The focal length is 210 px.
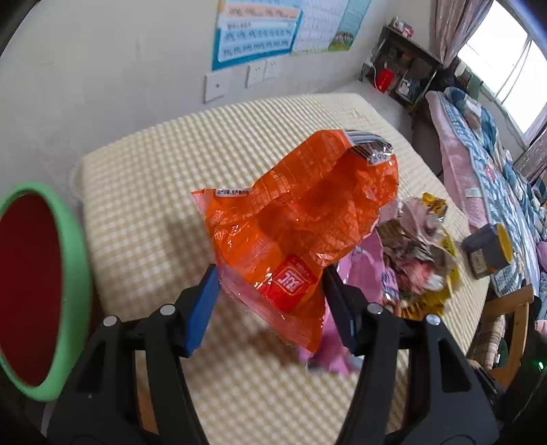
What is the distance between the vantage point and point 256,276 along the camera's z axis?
10.5cm

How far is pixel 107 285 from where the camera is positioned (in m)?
0.134

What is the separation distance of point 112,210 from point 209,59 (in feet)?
1.470

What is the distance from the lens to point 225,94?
556 millimetres

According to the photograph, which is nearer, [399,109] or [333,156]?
[333,156]

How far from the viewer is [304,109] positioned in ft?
1.033

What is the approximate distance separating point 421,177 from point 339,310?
361 millimetres

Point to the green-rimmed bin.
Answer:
[73,274]

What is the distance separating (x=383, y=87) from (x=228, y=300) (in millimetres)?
2409

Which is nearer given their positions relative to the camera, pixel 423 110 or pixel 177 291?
pixel 177 291

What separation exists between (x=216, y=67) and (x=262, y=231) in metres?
0.537

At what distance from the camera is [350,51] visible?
1059 mm

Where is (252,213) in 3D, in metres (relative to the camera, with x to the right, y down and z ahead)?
(-0.010, -0.001, 0.108)

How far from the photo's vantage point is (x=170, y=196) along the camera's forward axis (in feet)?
0.623

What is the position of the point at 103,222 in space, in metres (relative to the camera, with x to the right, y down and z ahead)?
(-0.167, 0.006, 0.159)

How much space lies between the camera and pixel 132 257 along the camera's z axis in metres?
0.153

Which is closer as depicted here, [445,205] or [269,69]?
[445,205]

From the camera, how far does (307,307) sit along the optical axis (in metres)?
0.104
